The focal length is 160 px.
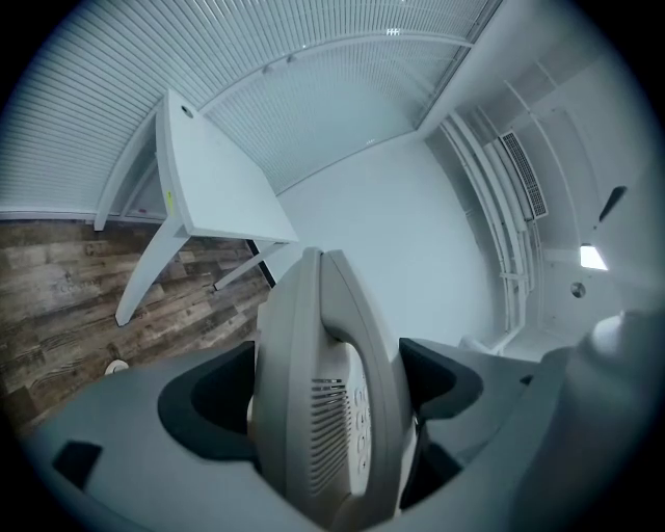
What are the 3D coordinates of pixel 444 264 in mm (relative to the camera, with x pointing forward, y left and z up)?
(1653, -1333, 12)

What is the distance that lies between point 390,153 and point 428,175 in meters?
0.51

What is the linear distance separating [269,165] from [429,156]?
1719 millimetres

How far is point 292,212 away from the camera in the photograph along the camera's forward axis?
5.005ft

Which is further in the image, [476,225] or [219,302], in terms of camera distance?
[476,225]

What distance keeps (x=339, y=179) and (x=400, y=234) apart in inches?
33.75

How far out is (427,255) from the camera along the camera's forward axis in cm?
163.1

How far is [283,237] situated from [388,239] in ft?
4.00

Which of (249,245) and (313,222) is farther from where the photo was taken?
(249,245)

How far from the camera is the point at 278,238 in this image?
64.8 cm

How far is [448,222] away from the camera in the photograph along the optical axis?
5.207 ft

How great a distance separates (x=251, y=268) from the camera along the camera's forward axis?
1652 millimetres

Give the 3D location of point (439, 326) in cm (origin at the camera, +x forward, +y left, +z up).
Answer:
(183.0, -144.9, -84.0)

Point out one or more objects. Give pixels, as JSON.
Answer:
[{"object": "telephone", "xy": [327, 390]}]

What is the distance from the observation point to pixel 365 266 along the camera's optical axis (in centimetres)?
165.5

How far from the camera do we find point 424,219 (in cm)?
157.1

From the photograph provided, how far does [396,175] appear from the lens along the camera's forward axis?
146.8 cm

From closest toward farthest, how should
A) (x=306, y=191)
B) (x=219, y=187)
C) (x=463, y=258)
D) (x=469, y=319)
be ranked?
1. (x=219, y=187)
2. (x=306, y=191)
3. (x=463, y=258)
4. (x=469, y=319)
